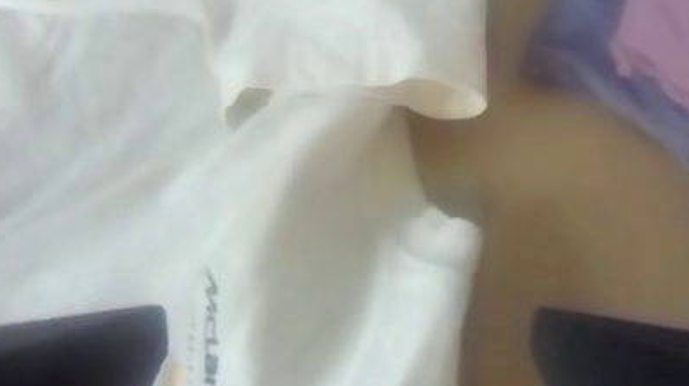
(1) The spot at pixel <4, 139> is how far from the camera?
Solution: Around 37.5 centimetres.
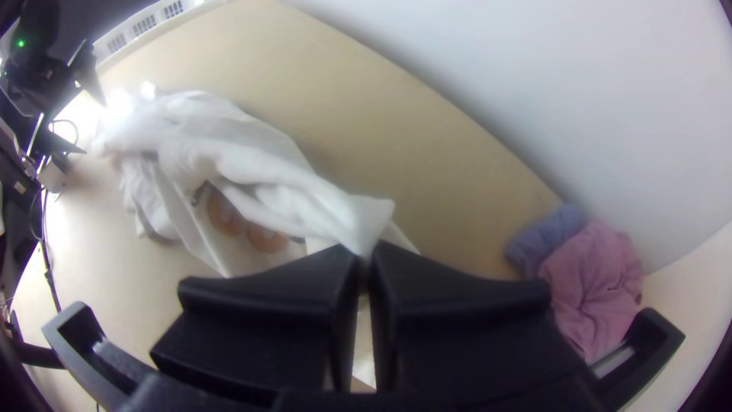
(2) The spot at pixel <519, 253> is how far from the camera?
Solution: Around 29.6 centimetres.
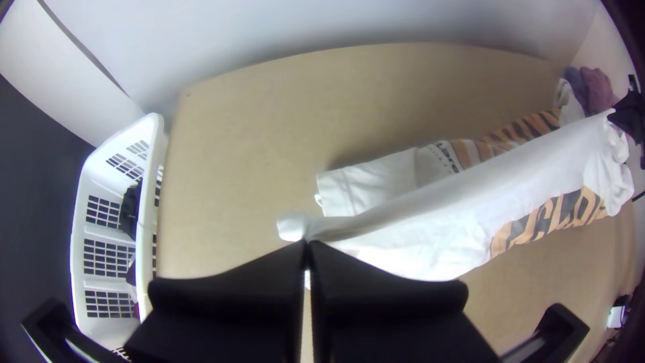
(3) The spot at pixel <117, 102> is how far from the camera?
Solution: Around 62.8 centimetres.
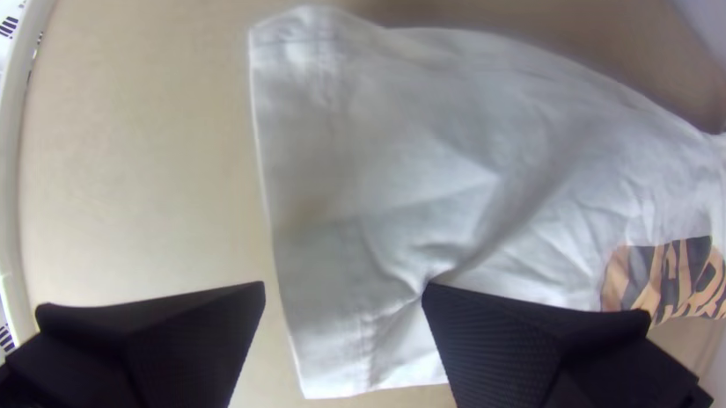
(4) The cloth located at <364, 146> is how far from the camera?
Solution: Around 12.7 centimetres.
